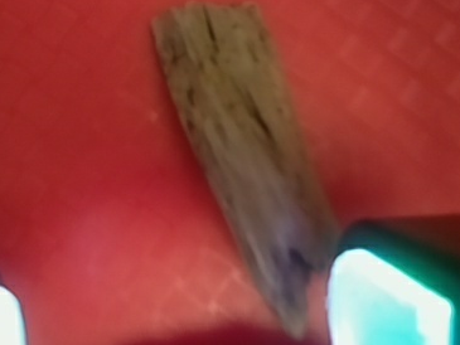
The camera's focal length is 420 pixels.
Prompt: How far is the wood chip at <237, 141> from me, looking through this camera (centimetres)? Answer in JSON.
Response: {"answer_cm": 7.5}

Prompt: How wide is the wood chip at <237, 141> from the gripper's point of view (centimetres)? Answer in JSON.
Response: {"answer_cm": 2.0}

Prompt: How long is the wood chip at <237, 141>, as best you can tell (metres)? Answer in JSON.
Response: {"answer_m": 0.062}

